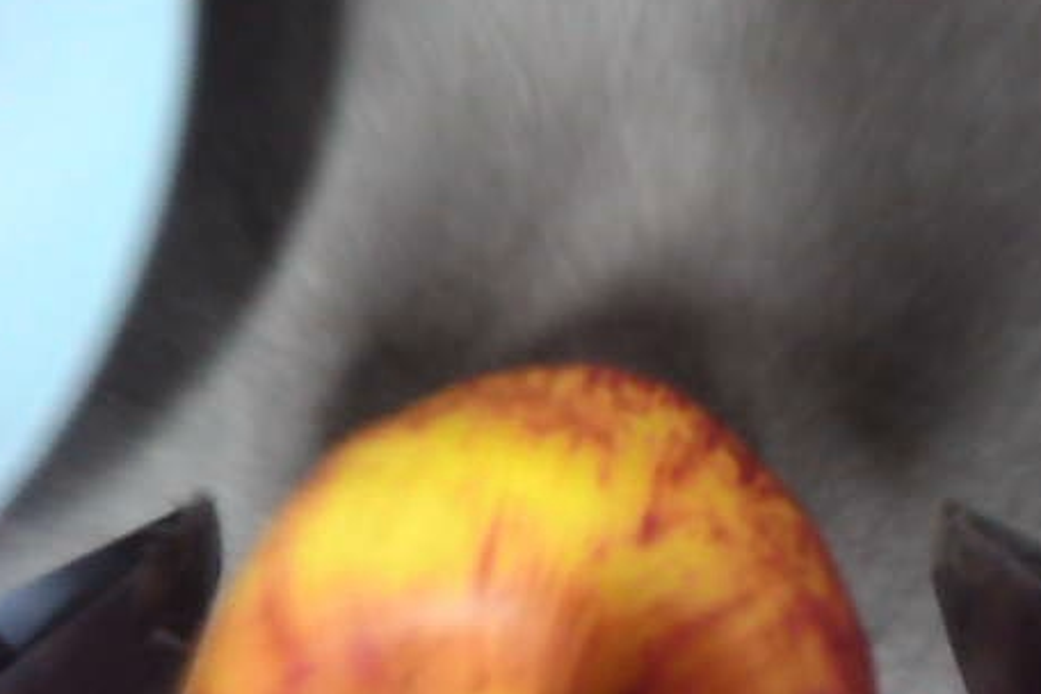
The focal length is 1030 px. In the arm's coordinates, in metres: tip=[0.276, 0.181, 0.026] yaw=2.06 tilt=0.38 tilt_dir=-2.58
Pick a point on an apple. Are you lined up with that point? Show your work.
Apple: at (530, 642)
Going straight down, the gripper lands at: (581, 528)
Offset right in the image ≈ -0.003 m
Offset up in the image ≈ 0.001 m
Image right, in the arm's axes = (cos(yaw), sin(yaw)) = (cos(2.06), sin(2.06)) = (-0.470, 0.883)
Image up, in the arm's axes = (-sin(yaw), cos(yaw)) = (-0.883, -0.470)
Move = offset right · image right + offset up · image up = -0.003 · (-0.470, 0.883) + 0.001 · (-0.883, -0.470) = (0.001, -0.003) m
New position = tip + move = (0.276, 0.181) + (0.001, -0.003) = (0.277, 0.178) m
Length of the move = √(0.001² + (-0.003)²) = 0.003 m
Lined up (within 0.02 m)? 0.003 < 0.02, so yes
